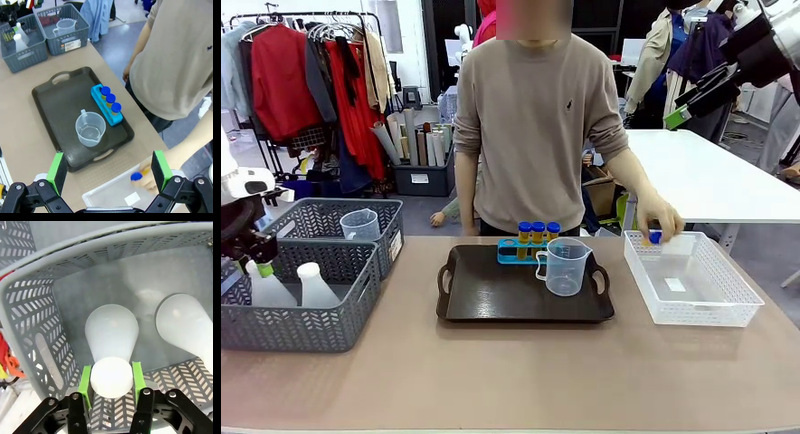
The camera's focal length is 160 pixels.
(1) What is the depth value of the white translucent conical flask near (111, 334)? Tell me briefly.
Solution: Roughly 7.3 in.
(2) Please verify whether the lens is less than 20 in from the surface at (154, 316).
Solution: yes
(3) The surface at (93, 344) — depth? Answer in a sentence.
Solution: It's about 7.5 in away.
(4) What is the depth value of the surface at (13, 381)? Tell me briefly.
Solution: Looks like 48.7 in.
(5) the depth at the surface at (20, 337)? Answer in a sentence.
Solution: The surface at (20, 337) sits about 6.0 in away.
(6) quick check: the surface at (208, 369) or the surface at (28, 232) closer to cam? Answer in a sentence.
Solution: That would be the surface at (208, 369).
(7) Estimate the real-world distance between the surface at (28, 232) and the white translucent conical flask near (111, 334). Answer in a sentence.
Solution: It comes to 8.1 in.
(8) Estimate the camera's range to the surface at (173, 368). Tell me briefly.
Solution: Approximately 10.7 in.
